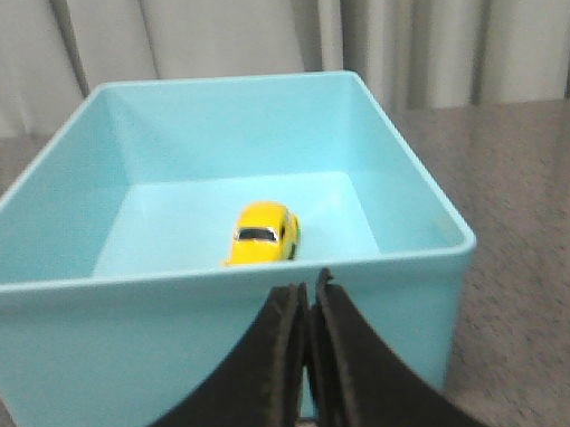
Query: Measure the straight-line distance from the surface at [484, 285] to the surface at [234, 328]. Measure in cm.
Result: 20.5 centimetres
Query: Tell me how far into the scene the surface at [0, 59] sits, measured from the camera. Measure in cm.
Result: 65.1 centimetres
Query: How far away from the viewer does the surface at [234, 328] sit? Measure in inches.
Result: 10.0 inches
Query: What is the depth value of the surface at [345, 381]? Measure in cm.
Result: 7.8 centimetres
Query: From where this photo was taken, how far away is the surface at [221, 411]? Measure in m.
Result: 0.071 metres
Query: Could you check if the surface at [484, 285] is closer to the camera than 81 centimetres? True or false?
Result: true
